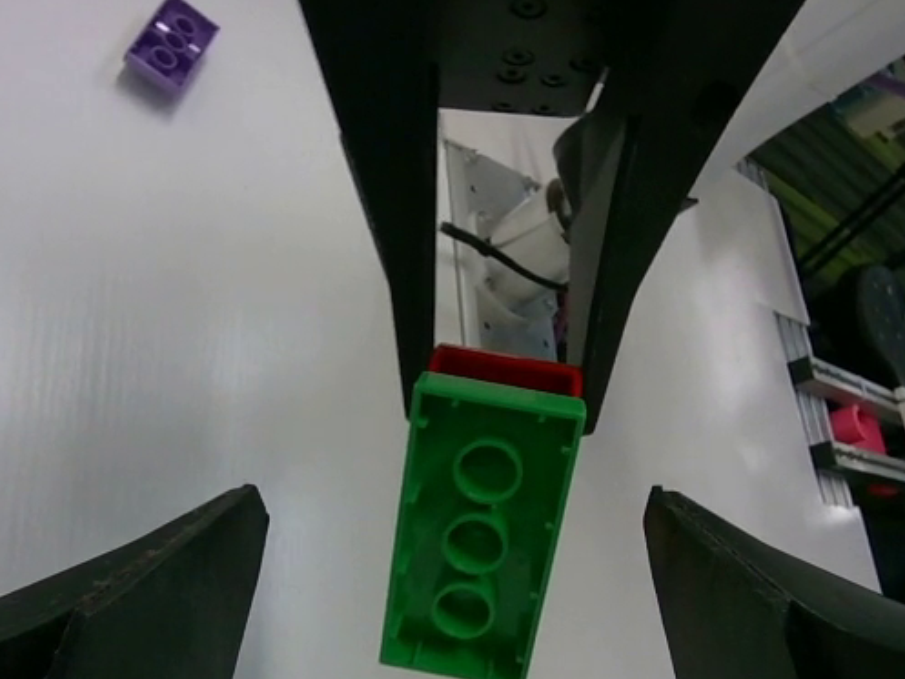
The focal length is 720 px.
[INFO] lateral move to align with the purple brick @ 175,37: left 167 mm
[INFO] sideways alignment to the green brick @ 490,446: right 8 mm
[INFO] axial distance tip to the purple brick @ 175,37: 349 mm
